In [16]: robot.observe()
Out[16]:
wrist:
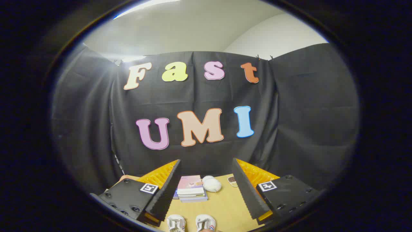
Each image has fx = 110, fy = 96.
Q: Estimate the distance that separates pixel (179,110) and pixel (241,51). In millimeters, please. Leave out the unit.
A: 1871
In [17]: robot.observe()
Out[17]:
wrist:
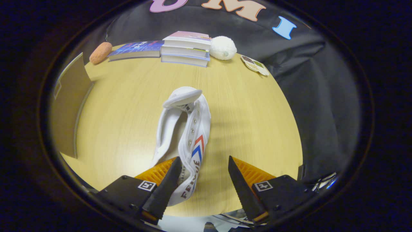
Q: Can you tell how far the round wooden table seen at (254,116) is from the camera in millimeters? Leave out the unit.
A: 295
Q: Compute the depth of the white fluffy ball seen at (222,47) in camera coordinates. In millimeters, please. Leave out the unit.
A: 319
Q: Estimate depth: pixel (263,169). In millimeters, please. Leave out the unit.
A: 222
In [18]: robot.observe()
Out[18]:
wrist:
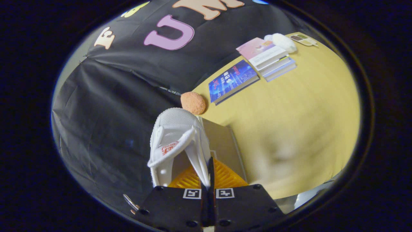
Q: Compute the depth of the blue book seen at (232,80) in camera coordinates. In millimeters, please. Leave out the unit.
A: 452
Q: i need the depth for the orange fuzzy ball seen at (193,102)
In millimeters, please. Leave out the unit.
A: 557
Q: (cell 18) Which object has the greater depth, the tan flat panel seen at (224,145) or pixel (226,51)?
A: pixel (226,51)
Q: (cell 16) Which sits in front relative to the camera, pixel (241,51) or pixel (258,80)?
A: pixel (258,80)
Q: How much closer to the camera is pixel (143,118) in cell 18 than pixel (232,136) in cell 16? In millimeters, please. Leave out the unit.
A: 266
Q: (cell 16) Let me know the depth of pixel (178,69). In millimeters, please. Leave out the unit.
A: 851
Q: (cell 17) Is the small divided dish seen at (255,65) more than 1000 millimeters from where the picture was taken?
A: No
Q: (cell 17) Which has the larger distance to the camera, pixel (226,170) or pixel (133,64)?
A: pixel (133,64)
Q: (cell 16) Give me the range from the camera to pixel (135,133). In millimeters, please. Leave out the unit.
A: 779
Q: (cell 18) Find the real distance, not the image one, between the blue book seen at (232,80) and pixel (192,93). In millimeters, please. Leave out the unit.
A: 248
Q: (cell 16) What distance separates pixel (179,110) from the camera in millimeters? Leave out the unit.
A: 850
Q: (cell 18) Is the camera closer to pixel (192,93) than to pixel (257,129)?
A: No
